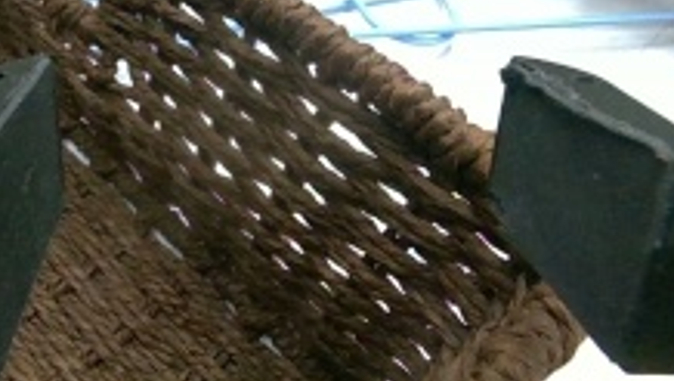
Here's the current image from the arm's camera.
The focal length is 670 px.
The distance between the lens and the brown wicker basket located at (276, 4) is 14.7 centimetres.
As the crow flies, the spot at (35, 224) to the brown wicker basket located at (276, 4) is 7.6 centimetres.
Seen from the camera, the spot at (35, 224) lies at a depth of 9.4 centimetres.
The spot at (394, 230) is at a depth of 15.4 centimetres.
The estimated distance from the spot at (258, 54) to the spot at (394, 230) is 5.2 centimetres.
